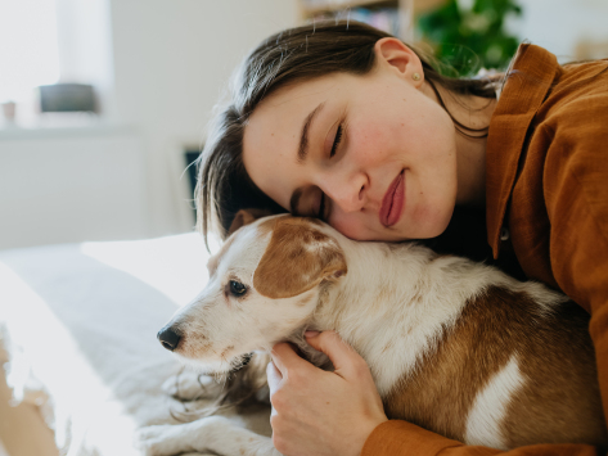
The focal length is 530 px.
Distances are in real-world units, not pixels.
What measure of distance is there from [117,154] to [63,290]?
248cm

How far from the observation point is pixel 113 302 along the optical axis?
4.92 feet

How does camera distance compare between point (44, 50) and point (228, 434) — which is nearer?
point (228, 434)

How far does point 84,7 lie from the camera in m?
4.02

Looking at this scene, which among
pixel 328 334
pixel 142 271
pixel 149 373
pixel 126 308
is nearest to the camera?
pixel 328 334

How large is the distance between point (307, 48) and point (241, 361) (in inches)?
26.5

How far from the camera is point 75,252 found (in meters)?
2.02

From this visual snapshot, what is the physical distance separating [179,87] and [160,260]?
2640 mm

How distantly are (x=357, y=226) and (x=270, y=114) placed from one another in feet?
0.93

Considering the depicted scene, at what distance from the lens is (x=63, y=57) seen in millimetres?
4146

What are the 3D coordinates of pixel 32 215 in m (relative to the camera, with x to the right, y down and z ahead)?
(-1.87, -0.09, 3.56)

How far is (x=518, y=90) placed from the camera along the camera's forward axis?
0.98 metres

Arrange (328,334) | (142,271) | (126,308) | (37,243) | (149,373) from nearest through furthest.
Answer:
(328,334)
(149,373)
(126,308)
(142,271)
(37,243)

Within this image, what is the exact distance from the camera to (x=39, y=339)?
1.31 meters

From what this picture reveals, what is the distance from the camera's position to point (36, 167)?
355 centimetres

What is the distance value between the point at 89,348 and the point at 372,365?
70cm

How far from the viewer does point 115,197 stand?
3884 mm

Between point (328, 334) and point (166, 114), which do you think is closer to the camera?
point (328, 334)

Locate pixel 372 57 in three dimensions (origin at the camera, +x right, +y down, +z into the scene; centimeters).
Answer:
(14, -36, 112)

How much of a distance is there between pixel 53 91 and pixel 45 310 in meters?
2.93

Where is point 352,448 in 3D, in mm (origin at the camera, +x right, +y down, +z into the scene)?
(74, 337, 803)

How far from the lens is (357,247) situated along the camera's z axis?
3.48 ft
